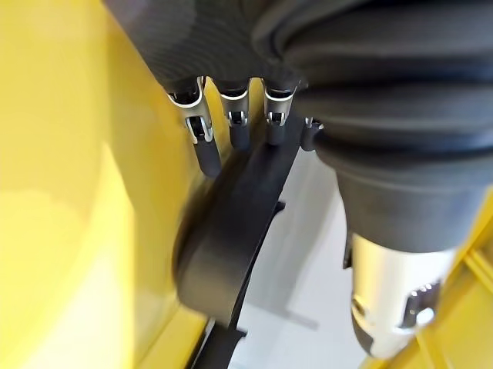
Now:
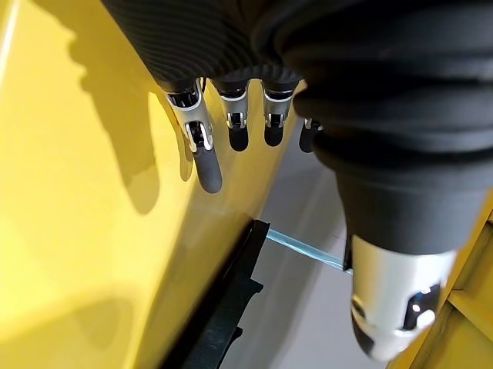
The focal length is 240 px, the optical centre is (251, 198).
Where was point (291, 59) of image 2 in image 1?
on the gripper
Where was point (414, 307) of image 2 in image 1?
on the gripper
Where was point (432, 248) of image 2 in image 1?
on the gripper
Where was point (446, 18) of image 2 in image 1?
on the gripper
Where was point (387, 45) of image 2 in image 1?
on the gripper
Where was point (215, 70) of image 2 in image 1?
on the gripper
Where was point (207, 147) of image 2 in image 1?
moved
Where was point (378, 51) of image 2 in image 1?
on the gripper
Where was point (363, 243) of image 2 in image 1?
on the gripper
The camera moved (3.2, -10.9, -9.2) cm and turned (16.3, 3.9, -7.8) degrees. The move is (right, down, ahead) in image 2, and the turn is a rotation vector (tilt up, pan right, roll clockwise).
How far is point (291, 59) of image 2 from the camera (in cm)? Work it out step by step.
Match in image 1: it moves with the camera, so can't triangulate
Estimated depth ≈ 5.4 cm
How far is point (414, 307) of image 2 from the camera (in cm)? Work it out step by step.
Match in image 1: it moves with the camera, so can't triangulate
Estimated depth ≈ 6.2 cm
